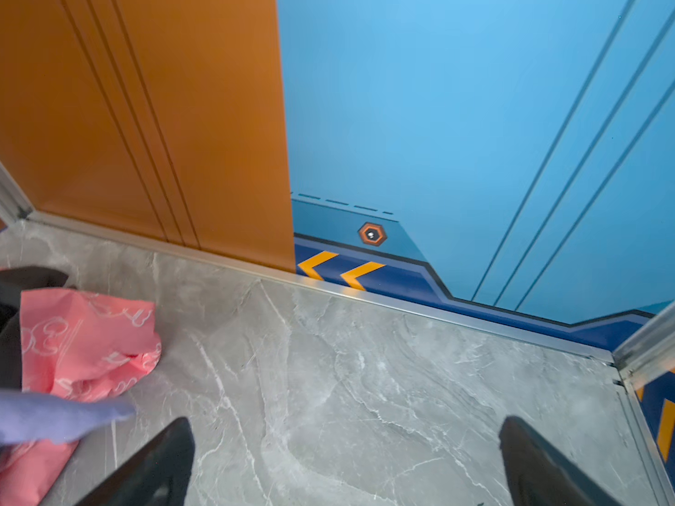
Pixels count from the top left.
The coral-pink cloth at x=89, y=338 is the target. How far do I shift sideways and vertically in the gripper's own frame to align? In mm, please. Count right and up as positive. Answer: [-273, -136]
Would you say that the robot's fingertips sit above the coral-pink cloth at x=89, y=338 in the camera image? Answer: no
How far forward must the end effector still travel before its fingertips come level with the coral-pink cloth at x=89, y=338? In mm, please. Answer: 200
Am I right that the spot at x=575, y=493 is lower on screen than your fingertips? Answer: yes
